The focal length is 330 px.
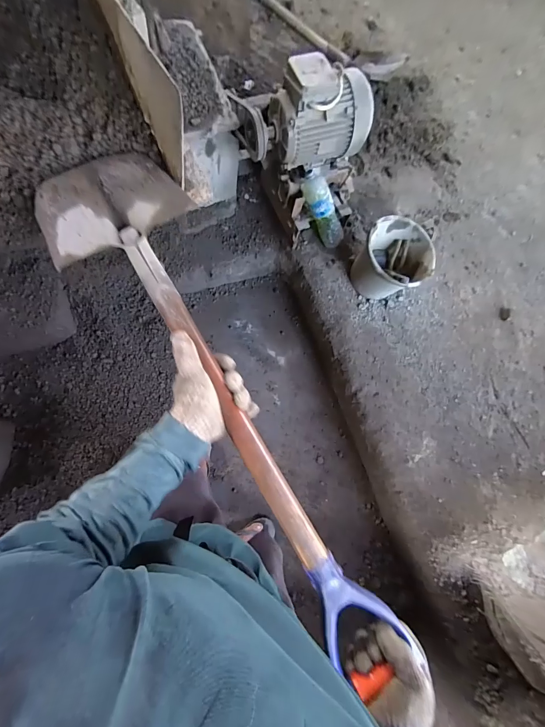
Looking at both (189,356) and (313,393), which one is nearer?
(189,356)

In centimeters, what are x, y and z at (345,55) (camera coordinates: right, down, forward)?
(30.7, -134.2, 156.8)

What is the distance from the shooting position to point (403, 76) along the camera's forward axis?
1.589 m

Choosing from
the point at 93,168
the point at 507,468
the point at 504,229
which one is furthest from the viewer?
the point at 504,229

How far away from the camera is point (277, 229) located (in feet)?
4.470

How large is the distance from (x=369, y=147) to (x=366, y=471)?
1.386 meters

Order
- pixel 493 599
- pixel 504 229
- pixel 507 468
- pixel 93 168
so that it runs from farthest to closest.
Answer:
pixel 504 229, pixel 507 468, pixel 493 599, pixel 93 168

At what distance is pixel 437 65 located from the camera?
1.612 metres

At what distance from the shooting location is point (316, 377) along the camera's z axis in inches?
53.41

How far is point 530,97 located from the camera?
171.8cm

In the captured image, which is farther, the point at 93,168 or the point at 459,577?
the point at 459,577

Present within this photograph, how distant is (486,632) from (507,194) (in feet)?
5.511

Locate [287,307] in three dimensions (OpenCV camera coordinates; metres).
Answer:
(0.054, -0.228, 1.432)

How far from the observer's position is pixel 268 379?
1365mm

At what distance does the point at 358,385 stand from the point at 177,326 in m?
0.887

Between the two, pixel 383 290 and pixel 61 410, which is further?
pixel 383 290

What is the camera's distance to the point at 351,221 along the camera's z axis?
142.4cm

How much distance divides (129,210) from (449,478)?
47.97 inches

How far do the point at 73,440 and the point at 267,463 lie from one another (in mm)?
924

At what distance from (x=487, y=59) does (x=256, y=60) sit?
1.044m

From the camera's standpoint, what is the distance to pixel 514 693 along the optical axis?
1015mm

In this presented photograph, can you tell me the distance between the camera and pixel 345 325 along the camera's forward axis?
1262 millimetres

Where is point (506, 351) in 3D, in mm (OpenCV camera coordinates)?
(911, -37, 1380)
